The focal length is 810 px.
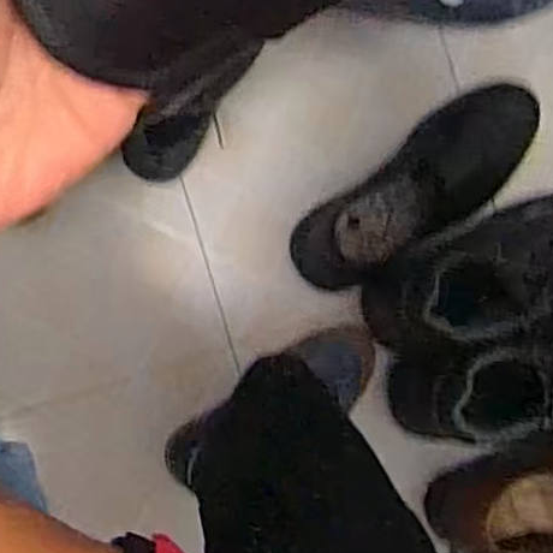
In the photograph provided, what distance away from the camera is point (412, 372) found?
2.560 feet

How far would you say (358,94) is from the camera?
82.8cm

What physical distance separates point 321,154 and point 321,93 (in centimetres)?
6.1

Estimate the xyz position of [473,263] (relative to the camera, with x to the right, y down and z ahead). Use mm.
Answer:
(183, -12, 781)

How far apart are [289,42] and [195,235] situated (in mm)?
209

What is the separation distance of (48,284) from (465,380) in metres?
0.409

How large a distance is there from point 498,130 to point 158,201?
0.357 m

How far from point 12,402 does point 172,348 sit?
0.552 feet

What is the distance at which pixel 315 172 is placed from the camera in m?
0.821

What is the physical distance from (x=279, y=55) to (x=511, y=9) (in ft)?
0.710

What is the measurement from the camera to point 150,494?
80.3 centimetres

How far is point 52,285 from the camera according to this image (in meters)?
0.796

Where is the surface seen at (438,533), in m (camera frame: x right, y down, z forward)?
(0.159, 0.256, 0.828)

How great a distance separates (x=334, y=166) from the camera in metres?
0.828

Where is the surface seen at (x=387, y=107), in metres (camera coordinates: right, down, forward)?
(0.112, -0.174, 0.841)

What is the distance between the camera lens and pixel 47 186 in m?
0.266

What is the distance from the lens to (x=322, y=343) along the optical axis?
812mm

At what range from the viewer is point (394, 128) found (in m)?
0.848
